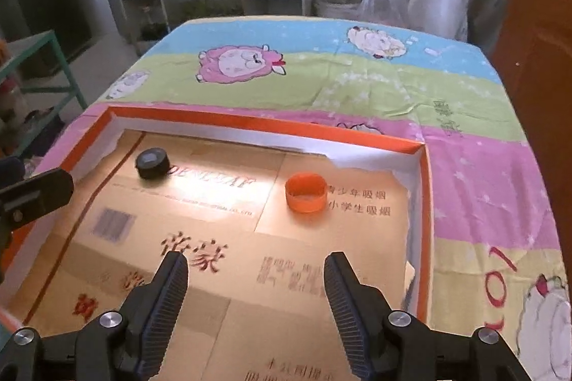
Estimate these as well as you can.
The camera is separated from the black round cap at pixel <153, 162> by 25.5 cm.
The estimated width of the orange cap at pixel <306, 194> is 3.0 cm.
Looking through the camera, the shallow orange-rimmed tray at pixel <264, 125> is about 25.3 cm away.
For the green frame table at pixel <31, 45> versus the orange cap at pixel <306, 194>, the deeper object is the green frame table.
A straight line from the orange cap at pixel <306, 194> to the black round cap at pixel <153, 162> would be 13.0 cm long.
